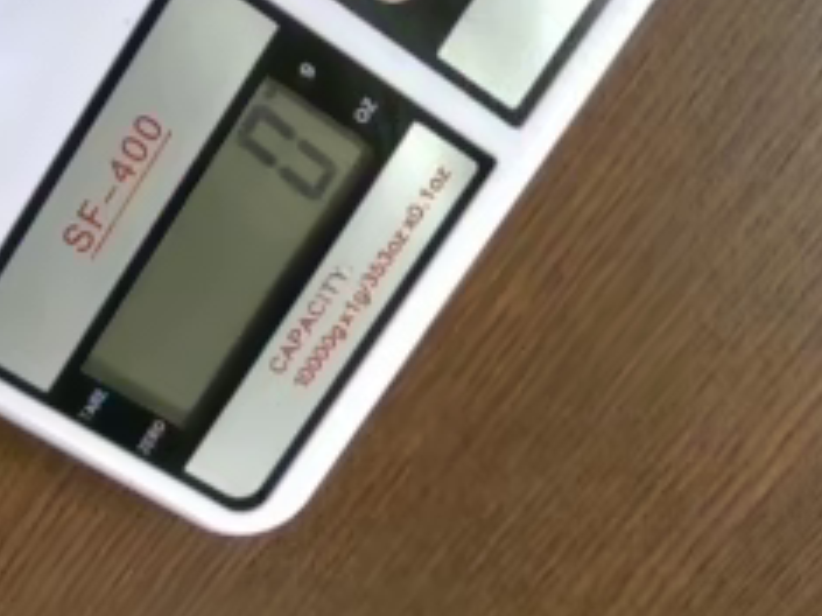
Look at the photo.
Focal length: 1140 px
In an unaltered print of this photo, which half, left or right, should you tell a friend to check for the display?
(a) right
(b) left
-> b
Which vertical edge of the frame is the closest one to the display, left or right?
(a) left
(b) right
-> a
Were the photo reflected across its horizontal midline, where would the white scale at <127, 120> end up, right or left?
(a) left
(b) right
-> a
